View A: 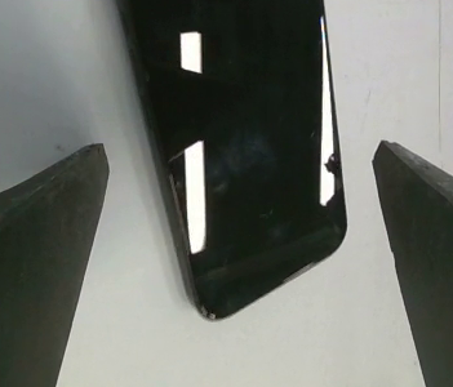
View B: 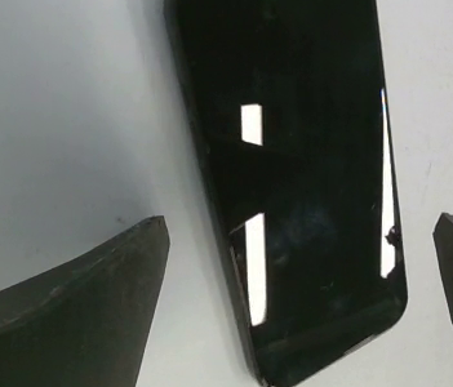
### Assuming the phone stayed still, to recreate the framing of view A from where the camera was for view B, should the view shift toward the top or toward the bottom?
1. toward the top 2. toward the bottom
2. toward the bottom

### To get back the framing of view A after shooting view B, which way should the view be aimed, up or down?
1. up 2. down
2. down

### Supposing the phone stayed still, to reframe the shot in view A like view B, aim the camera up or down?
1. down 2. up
2. up

